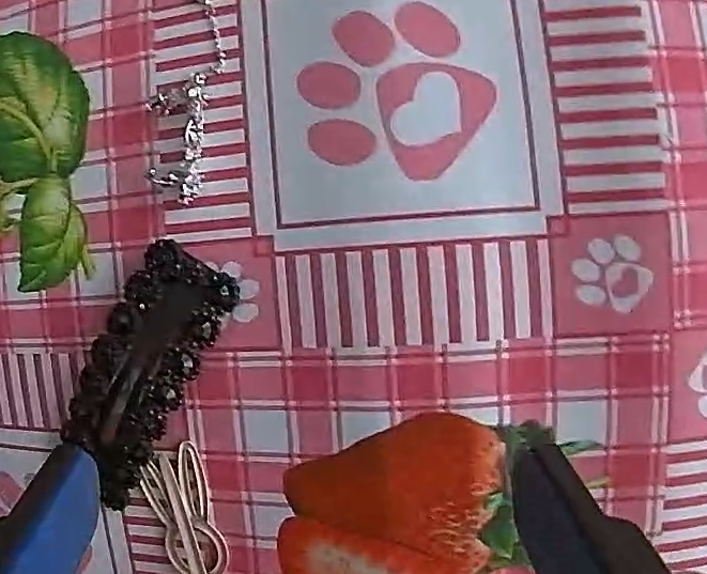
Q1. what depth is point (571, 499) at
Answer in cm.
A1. 9.4cm.

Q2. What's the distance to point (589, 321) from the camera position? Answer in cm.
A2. 15.4cm.

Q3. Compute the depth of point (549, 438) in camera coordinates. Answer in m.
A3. 0.158m.

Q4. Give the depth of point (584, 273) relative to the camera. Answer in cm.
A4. 15.3cm.

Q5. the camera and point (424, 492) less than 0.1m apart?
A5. Nope.

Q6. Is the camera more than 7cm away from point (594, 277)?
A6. Yep.

